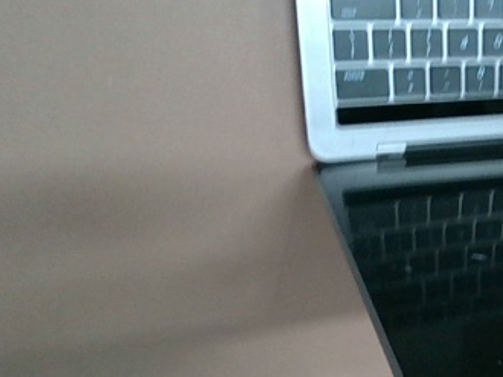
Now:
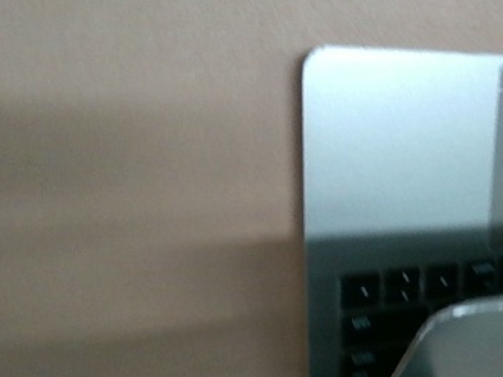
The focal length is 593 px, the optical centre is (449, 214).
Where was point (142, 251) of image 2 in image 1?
out of view
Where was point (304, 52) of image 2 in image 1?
out of view
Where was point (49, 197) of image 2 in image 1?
out of view
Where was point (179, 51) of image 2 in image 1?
out of view
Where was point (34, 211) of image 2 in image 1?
out of view
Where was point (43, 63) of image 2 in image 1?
out of view
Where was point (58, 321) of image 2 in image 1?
out of view
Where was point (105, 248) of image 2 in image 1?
out of view
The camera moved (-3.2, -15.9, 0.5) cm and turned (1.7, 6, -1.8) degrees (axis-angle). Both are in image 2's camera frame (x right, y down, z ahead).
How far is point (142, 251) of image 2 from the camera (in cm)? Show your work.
In image 1: out of view, so can't triangulate
Estimated depth ≈ 21.8 cm
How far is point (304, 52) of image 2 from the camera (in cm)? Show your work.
In image 1: out of view, so can't triangulate
Estimated depth ≈ 22.3 cm
